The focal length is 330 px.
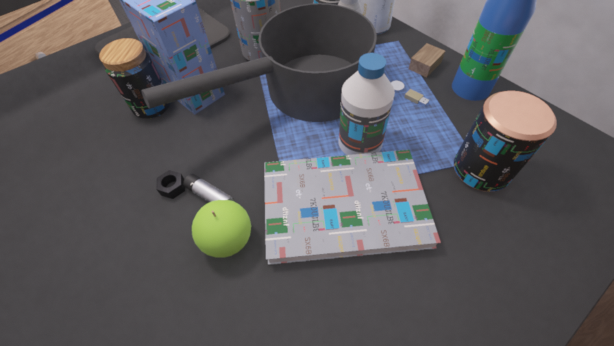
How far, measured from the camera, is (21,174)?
47.6 centimetres

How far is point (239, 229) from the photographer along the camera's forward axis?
362 millimetres

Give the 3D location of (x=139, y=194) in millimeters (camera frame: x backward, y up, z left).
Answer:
(-450, -29, 228)

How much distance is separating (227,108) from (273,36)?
0.447ft

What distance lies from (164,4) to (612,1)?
72.8 cm

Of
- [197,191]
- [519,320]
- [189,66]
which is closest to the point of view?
[519,320]

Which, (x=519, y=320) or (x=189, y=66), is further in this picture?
(x=189, y=66)

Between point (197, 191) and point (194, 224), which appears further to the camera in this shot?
point (197, 191)

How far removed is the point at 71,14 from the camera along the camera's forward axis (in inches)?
42.64

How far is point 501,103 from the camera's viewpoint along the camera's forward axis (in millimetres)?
369

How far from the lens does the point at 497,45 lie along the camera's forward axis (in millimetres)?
449

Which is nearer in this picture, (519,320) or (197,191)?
(519,320)

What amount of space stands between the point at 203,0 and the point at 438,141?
0.595m

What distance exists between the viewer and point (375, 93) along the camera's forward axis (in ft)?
1.253

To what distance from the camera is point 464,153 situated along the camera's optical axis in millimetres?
418

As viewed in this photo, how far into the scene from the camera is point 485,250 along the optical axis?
39.0 cm

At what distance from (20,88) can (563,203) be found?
86.7cm

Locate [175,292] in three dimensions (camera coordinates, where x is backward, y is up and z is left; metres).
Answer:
(-0.375, -0.134, 0.148)

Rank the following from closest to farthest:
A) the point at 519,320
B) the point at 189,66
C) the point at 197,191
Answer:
the point at 519,320 → the point at 197,191 → the point at 189,66

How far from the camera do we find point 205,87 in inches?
16.16

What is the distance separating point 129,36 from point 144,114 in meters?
0.236

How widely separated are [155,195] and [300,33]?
1.141 ft

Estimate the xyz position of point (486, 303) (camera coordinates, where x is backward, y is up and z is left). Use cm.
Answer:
(-35.6, -14.0, -19.3)
